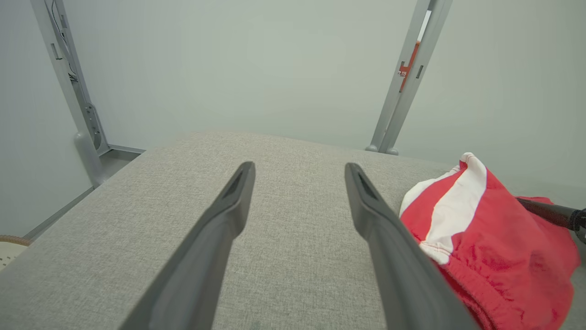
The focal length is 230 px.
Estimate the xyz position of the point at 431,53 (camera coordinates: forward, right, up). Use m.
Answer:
(0.578, 0.365, 0.276)

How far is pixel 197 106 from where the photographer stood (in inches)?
28.53

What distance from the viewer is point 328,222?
25.2 cm

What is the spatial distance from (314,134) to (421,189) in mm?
465

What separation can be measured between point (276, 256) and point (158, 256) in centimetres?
10.9

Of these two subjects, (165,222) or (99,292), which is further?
(165,222)

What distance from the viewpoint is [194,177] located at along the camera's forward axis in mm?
303

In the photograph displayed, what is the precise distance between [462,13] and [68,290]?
2.742 feet

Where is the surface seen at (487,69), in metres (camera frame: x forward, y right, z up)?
(0.578, 0.524, 0.239)

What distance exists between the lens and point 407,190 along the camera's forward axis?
31.8 centimetres

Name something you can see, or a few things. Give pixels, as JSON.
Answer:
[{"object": "garment", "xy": [485, 239]}]

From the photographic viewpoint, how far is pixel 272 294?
0.602ft

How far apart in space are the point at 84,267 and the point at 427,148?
827 millimetres

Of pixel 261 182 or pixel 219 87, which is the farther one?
pixel 219 87

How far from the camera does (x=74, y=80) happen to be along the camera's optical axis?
715mm

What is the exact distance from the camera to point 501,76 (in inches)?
22.90

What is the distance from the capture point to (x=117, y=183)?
0.955ft

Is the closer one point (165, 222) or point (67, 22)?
point (165, 222)
